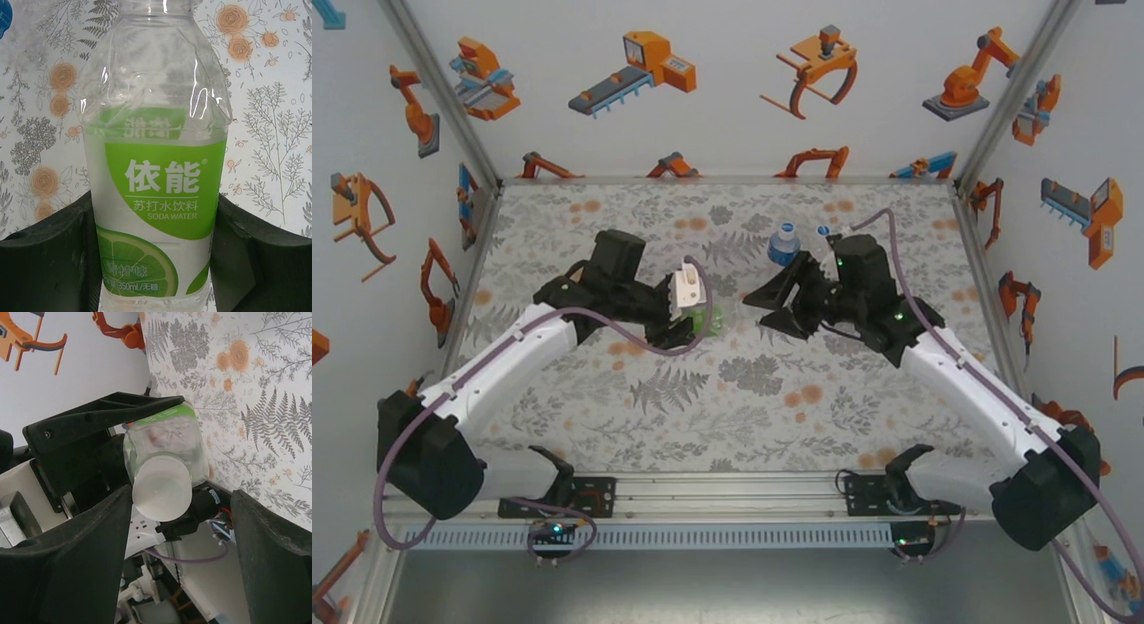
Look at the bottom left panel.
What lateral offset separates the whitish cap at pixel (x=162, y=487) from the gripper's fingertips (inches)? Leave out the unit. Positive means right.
-0.4

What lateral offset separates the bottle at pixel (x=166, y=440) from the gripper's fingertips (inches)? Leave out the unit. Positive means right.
-0.4

